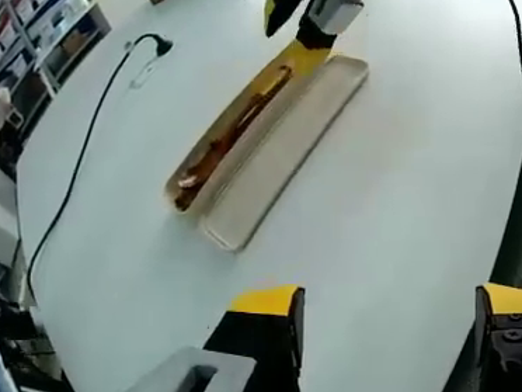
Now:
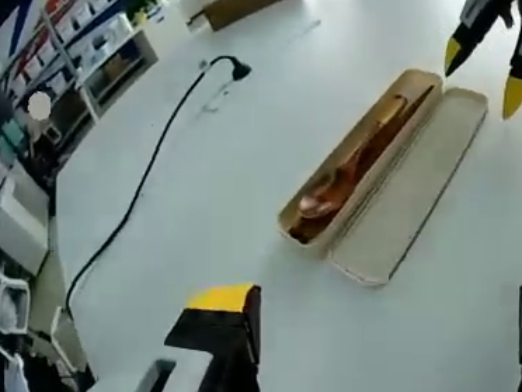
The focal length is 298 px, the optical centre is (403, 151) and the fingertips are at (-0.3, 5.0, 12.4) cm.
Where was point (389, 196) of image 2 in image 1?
[256, 162]
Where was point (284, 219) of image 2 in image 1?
[170, 190]
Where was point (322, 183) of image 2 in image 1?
[199, 154]
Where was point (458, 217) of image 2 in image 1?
[319, 183]
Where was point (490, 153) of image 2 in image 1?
[358, 121]
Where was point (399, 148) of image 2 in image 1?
[271, 117]
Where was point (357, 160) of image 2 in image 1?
[231, 131]
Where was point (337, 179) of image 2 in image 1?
[211, 149]
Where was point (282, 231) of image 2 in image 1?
[169, 200]
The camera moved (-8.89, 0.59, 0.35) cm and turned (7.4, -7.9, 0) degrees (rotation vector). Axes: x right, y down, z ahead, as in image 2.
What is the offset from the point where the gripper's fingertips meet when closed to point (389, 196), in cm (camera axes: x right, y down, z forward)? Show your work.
Match in image 1: (256, 162)
Lens distortion: too large to triangulate
Depth by eye ≈ 26.6 cm
Right of the camera = (x − centre x) × depth / focal length = (389 − 403) × 26.6 / 298 = -1.2 cm
Down from the camera = (y − centre y) × depth / focal length = (196 − 151) × 26.6 / 298 = 4.0 cm
From the fingertips = (right, down, depth) − fingertips = (-1.2, 4.0, 26.6) − (-0.3, 5.0, 12.4) = (-0.9, -1.0, 14.2) cm
If I closed now, would that point be between the fingertips? no
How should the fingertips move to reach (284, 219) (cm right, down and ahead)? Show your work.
Match in image 1: (170, 190)
Lens distortion: too large to triangulate
Depth by eye ≈ 23.8 cm
Right of the camera ≈ -10.3 cm
Down from the camera ≈ 5.9 cm
From the fingertips = (right, down, depth) − fingertips = (-10.3, 5.9, 23.8) − (-0.3, 5.0, 12.4) = (-10.0, 0.9, 11.4) cm
If I closed now, would that point be between the fingertips? no
